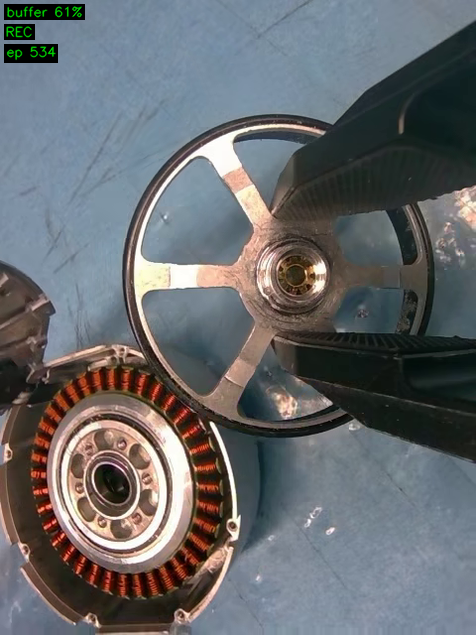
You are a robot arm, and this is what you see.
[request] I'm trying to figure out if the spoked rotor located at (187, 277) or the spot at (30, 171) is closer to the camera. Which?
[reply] the spoked rotor located at (187, 277)
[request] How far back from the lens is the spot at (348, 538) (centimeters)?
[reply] 13.6 cm
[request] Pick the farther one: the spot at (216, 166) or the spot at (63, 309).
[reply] the spot at (63, 309)
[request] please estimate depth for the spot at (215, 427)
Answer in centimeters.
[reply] 12.1 cm
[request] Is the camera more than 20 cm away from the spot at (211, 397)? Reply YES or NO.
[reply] NO
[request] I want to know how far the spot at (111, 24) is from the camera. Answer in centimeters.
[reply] 18.0 cm
